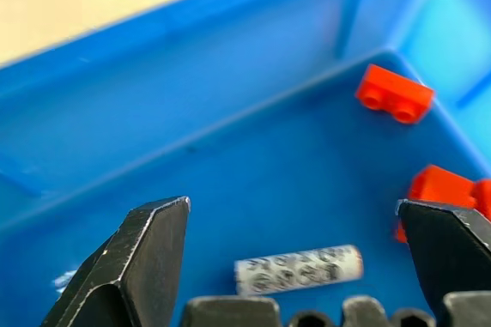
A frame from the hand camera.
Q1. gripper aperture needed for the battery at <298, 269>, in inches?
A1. 0.5in.

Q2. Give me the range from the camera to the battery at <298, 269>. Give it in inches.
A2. 5.0in.

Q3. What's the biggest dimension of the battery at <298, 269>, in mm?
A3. 49mm.

